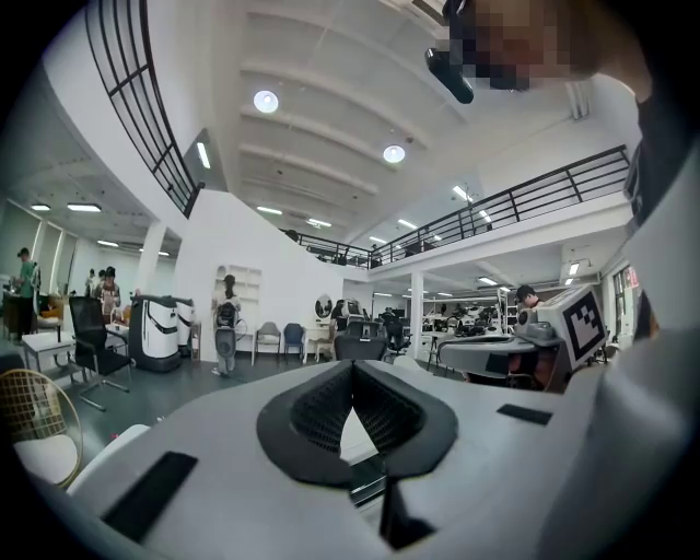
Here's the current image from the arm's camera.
**Of the surface at (338, 199) and the surface at (428, 135), is the latter farther from the camera?**
Nope.

**the depth at the surface at (318, 177) in meters?**
4.86

**Can you see whether the surface at (252, 163) or the surface at (488, 166) is farther from the camera?**
surface at (252, 163)

**What's the z-distance of the surface at (316, 323) from the camera in meters?**
3.79

